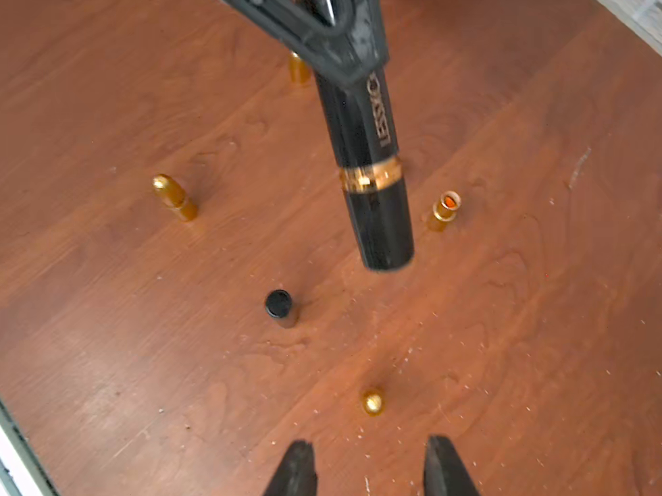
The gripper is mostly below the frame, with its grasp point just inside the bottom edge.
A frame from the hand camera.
Determine the axial distance between the fingertips and the cap at (382, 231). Measure in centimeters. Round it. Answer: 7 centimetres
